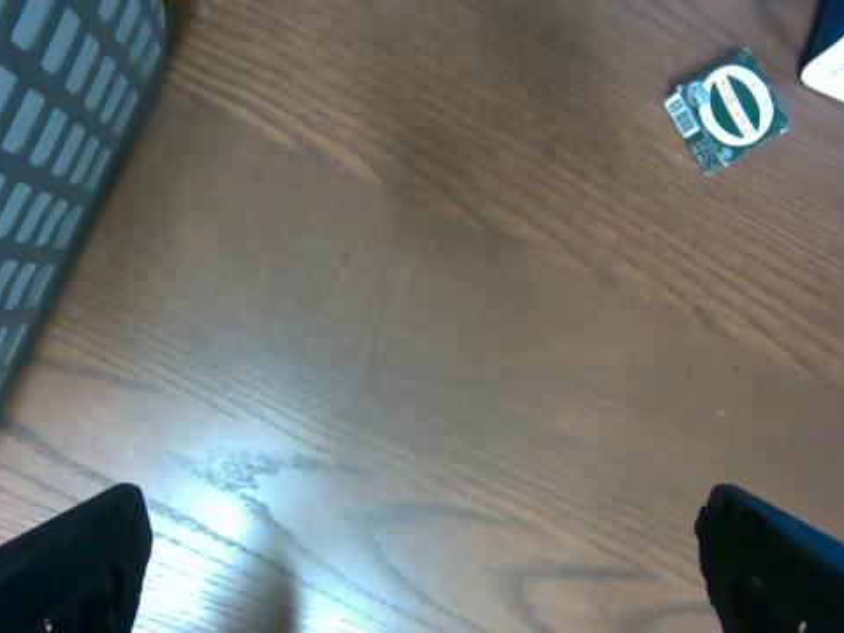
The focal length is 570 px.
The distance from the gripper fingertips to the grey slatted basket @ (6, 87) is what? 23 cm.
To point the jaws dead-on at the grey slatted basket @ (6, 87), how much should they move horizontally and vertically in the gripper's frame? Left 16 cm, then up 6 cm.
